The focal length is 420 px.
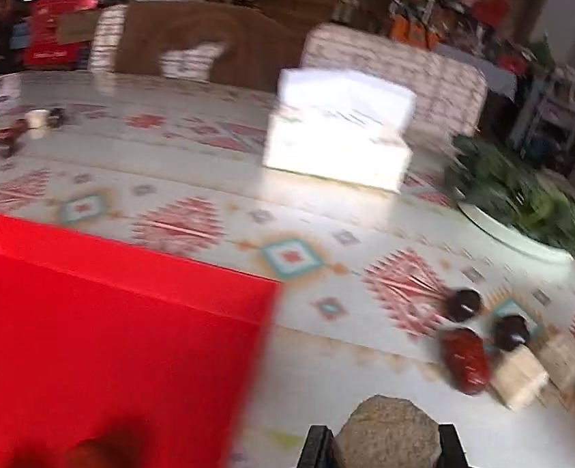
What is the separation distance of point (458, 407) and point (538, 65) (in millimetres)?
4218

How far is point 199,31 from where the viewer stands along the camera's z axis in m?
0.85

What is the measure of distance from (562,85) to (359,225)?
391.5 cm

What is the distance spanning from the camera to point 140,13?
0.84 m

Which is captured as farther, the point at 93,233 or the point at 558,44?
the point at 558,44

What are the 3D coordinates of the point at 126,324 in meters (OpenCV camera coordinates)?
(-0.096, 0.047, 0.230)

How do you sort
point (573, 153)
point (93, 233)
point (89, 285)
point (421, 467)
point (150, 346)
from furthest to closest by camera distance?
point (573, 153), point (93, 233), point (89, 285), point (150, 346), point (421, 467)

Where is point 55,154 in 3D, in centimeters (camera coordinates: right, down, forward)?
(-25.9, -9.9, 41.2)

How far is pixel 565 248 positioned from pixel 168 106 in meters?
0.53

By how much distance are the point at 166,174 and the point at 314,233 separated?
160 millimetres

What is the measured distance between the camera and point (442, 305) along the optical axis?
29.1cm

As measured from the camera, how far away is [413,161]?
0.53 meters

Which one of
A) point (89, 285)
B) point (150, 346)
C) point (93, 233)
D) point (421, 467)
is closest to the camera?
point (421, 467)

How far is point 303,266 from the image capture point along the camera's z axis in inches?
11.91

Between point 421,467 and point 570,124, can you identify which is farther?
point 570,124

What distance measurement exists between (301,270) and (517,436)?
18.3cm

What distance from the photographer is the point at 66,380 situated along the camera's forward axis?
0.19 meters

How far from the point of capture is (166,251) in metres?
0.30

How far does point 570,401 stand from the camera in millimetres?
224

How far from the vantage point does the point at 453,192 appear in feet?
1.49

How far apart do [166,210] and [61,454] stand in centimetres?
21.8

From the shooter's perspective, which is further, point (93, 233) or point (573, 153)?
point (573, 153)

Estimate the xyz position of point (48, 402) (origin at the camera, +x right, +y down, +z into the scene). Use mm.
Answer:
(-128, 75, 179)
